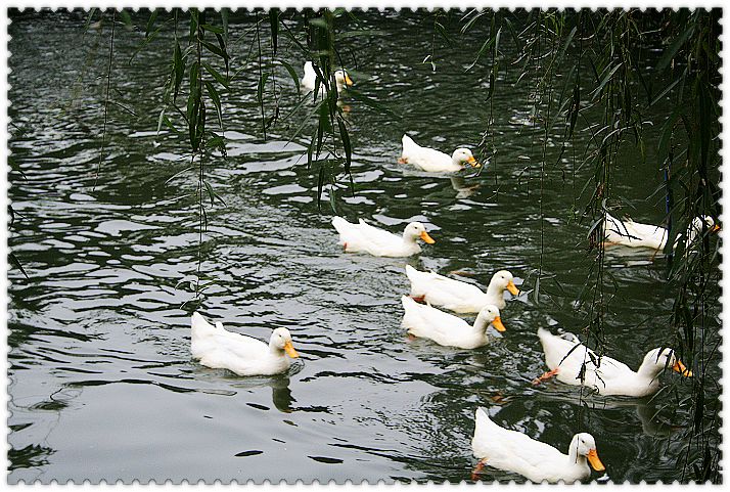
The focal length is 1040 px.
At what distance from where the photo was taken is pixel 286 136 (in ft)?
35.2

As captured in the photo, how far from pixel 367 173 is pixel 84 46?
707 cm

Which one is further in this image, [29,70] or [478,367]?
[29,70]

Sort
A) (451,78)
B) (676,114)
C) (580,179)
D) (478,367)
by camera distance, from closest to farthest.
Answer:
1. (676,114)
2. (478,367)
3. (580,179)
4. (451,78)

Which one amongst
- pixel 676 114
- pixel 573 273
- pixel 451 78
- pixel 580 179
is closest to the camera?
pixel 676 114

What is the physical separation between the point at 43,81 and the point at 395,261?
664cm

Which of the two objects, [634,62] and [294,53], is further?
[294,53]

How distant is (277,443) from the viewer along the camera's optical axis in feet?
17.9

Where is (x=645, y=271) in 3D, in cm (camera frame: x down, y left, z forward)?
(19, -205, 757)

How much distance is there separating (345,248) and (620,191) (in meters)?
2.46

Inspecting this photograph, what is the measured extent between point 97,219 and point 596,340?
6.12 metres

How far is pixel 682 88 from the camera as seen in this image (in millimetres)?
2562

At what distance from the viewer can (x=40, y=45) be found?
14742 millimetres

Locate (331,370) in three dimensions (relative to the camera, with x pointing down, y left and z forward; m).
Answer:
(0.75, 0.20, 6.26)

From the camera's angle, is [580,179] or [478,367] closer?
[478,367]

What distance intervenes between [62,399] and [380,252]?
9.71 ft

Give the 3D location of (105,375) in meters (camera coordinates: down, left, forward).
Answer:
(0.77, 1.53, 6.13)

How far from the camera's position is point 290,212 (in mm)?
8703

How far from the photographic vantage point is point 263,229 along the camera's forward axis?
27.3 feet

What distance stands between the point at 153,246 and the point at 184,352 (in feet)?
5.83

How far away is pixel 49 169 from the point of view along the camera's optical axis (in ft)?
32.1

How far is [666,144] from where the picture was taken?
2.54 metres

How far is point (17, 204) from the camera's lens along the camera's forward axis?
889 centimetres
